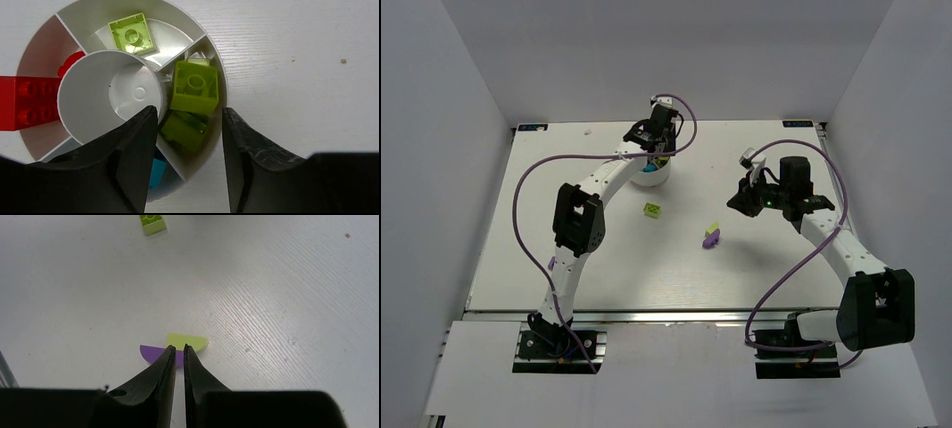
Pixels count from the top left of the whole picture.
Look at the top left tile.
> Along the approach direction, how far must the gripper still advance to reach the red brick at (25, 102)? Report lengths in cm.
About 0.6 cm.
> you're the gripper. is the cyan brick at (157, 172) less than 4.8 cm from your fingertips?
no
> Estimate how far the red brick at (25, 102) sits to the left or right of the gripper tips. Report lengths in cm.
I'd say 9.8 cm to the left.
